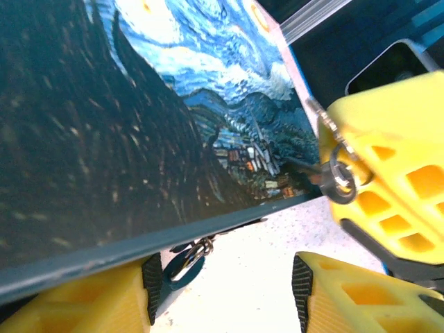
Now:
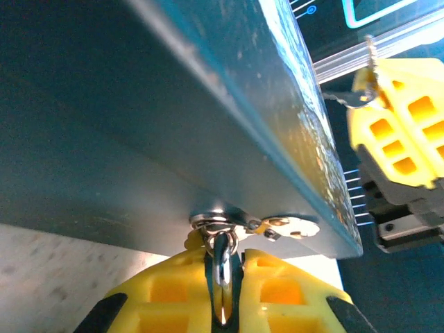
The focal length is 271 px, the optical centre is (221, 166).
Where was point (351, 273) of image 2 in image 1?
hidden
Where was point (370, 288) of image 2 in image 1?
hidden
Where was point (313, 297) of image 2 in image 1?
on the gripper
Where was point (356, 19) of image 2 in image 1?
out of view
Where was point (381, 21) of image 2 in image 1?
out of view
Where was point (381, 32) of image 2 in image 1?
out of view
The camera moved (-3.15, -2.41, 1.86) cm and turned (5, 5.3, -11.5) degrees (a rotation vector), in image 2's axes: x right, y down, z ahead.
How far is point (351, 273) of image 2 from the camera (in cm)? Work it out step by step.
Same point in image 1: hidden, so can't triangulate
Estimated depth: about 52.7 cm
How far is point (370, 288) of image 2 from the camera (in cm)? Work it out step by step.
Same point in image 1: hidden, so can't triangulate
Estimated depth: about 50.5 cm
